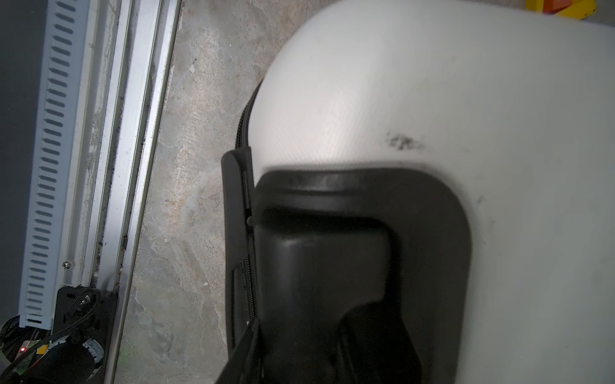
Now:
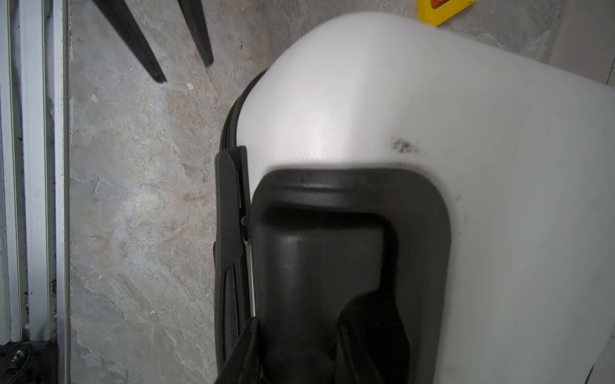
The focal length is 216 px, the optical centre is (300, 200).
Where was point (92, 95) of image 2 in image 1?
[191, 65]
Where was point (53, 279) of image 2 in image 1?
[125, 235]
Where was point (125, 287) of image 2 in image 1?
[186, 254]
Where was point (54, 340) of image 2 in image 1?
[115, 292]
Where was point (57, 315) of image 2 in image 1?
[122, 269]
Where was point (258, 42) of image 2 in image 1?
hidden
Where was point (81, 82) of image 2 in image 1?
[184, 51]
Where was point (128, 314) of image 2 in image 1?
[184, 281]
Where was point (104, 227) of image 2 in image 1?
[179, 193]
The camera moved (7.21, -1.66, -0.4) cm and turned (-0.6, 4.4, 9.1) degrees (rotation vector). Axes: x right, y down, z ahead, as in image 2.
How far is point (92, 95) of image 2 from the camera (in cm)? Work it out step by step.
Same point in image 1: (191, 65)
Lens distortion: small, but non-square pixels can throw off triangulation
Depth ≈ 26.5 cm
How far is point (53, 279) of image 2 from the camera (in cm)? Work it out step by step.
Same point in image 1: (125, 235)
Lens distortion: small
Corrected for the turn = (125, 235) rotated by (0.6, -4.4, -9.1) degrees = (105, 265)
Parallax in x = 105 - 53 = 52 px
Pixels from centre = 105 - 300 = -195 px
Depth = (focal length · move right - pixels from centre · move ahead) / parallax = (216 · 7.21 - (-195) · (-0.4)) / 52 = (1557.36 - 78) / 52 = 1479.36 / 52 = 28.4 cm
